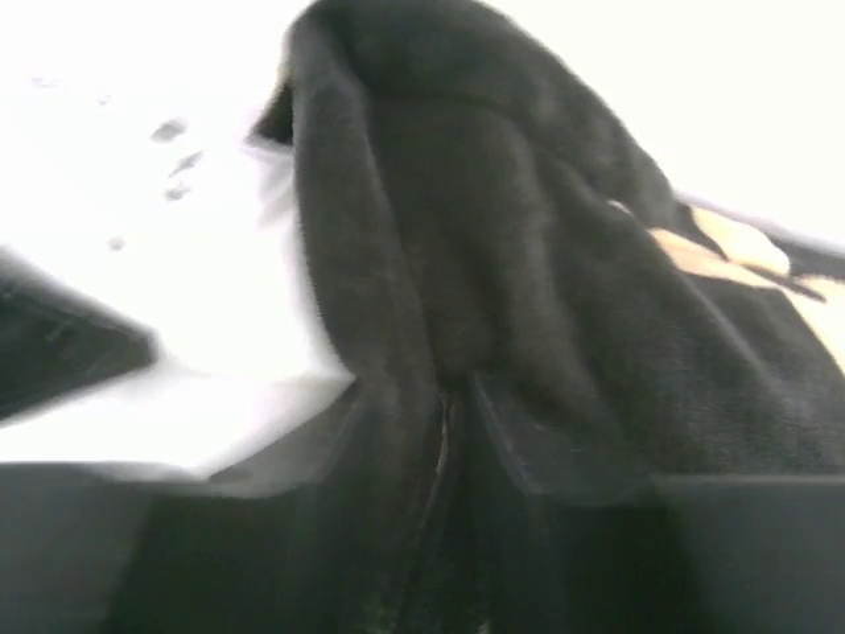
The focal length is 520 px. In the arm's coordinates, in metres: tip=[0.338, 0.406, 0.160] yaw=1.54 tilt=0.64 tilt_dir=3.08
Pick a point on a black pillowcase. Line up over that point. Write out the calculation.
Black pillowcase: at (477, 250)
Spot straight below the gripper: (420, 378)
Error right in the picture ≈ 0.016 m
Error up in the picture ≈ 0.037 m
Picture right, in the arm's axes = (cos(yaw), sin(yaw)) = (cos(1.54), sin(1.54)) = (0.031, 1.000)
Picture up, in the arm's axes = (-sin(yaw), cos(yaw)) = (-1.000, 0.031)
Move = error right * picture right + error up * picture up = 0.016 * (0.031, 1.000) + 0.037 * (-1.000, 0.031) = (-0.037, 0.017) m
New position = tip + move = (0.338, 0.406) + (-0.037, 0.017) = (0.301, 0.423) m
Distance to move = sqrt((-0.037)^2 + 0.017^2) = 0.041 m
Lined up before moving (within 0.02 m)? 0.041 >= 0.02, so no
